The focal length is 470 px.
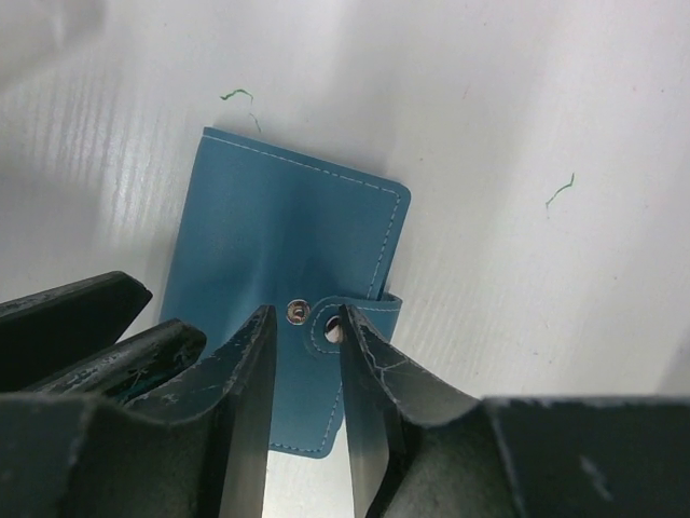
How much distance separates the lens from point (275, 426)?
169mm

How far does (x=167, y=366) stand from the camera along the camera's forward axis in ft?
0.354

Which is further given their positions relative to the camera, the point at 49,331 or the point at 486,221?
the point at 486,221

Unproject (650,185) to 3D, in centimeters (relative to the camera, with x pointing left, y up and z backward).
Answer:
(-13.0, 3.2, -20.8)

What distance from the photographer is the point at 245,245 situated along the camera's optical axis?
15.8cm

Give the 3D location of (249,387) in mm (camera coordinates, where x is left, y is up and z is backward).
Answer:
(18, -24, -84)

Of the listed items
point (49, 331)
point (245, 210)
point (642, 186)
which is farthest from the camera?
point (642, 186)

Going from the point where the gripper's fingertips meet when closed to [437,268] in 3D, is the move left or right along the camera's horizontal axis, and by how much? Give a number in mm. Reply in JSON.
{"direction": "right", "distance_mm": 50}

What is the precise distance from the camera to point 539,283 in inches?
8.13

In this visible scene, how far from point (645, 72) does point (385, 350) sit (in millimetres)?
174

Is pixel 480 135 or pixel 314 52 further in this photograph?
pixel 480 135

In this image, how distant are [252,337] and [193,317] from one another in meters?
0.059

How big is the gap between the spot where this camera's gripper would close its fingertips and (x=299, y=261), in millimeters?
21

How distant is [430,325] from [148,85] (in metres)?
0.142

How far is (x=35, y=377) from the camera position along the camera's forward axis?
4.32 inches

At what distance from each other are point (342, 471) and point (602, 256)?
0.484ft

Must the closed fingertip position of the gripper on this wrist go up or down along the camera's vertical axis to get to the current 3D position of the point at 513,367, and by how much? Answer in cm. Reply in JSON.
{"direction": "down", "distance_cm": 3.1}

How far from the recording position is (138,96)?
6.09 inches

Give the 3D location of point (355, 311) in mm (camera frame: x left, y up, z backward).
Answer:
(-3, -15, -135)

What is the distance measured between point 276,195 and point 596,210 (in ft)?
0.454

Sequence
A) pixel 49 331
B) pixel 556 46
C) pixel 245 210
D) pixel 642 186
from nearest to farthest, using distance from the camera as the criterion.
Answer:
pixel 49 331
pixel 245 210
pixel 556 46
pixel 642 186

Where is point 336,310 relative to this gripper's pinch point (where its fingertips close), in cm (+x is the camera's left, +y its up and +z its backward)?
(-0.9, -0.1, -1.6)

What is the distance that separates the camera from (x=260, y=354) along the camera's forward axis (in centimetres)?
10.2

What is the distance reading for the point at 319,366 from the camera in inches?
6.58

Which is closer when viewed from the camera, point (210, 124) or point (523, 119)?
point (210, 124)

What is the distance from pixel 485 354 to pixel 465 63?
120 mm

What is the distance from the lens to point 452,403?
7.5cm
